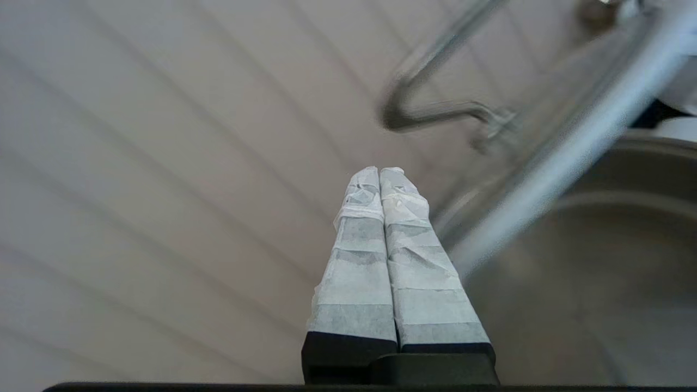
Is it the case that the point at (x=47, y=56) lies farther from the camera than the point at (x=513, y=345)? no
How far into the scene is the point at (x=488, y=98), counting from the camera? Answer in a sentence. The point at (x=488, y=98) lies at roughly 19.5 in from the camera.
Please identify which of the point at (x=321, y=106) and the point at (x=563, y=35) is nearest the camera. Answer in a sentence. Comparing how far the point at (x=321, y=106) and the point at (x=563, y=35) are from the camera, the nearer is the point at (x=321, y=106).
